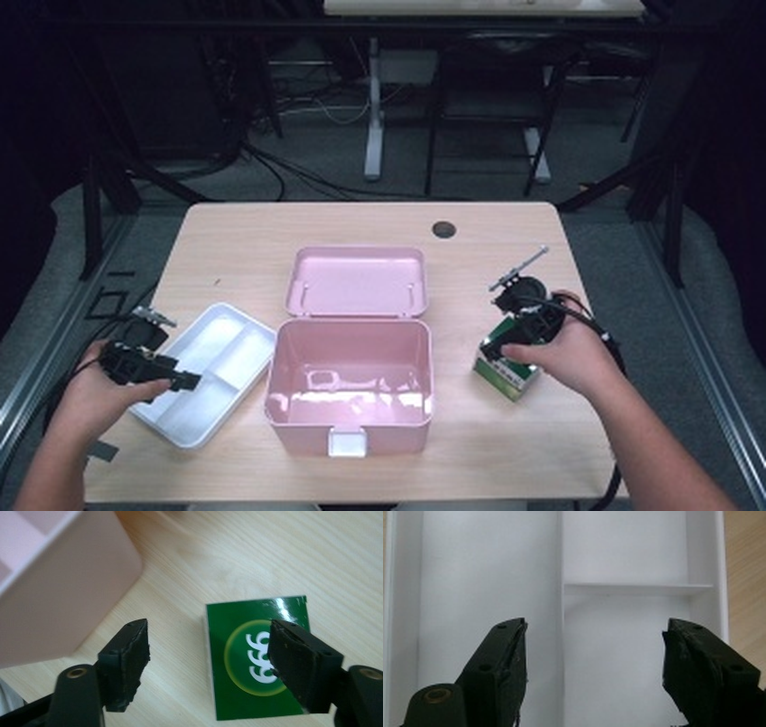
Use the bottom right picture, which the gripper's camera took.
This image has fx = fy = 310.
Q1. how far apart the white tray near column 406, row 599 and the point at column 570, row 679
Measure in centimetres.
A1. 9.2 cm

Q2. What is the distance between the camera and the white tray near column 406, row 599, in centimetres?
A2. 14.8 cm

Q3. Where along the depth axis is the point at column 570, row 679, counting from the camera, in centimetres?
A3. 16.4 cm

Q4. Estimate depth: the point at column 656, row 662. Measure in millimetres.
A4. 170 mm

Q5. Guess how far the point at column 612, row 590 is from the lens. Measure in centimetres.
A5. 16.5 cm

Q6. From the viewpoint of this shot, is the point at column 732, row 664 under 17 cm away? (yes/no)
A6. yes

